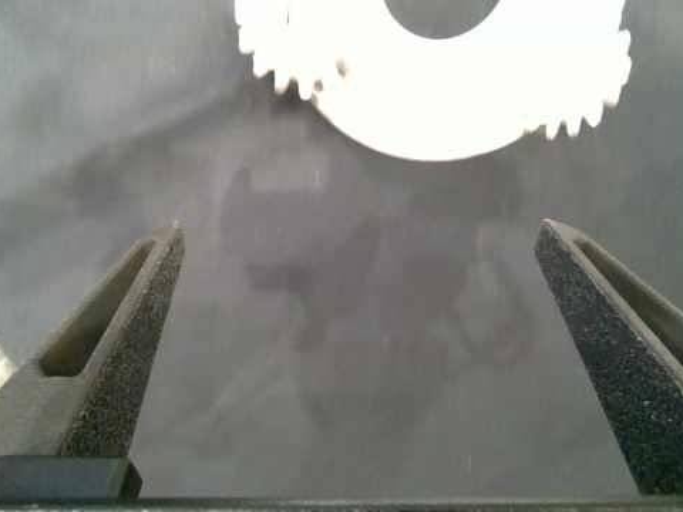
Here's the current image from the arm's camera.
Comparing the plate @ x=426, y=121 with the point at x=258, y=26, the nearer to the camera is the point at x=258, y=26.
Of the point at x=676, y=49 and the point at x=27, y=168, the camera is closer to the point at x=676, y=49.
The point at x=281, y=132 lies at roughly twenty-one centimetres from the camera.
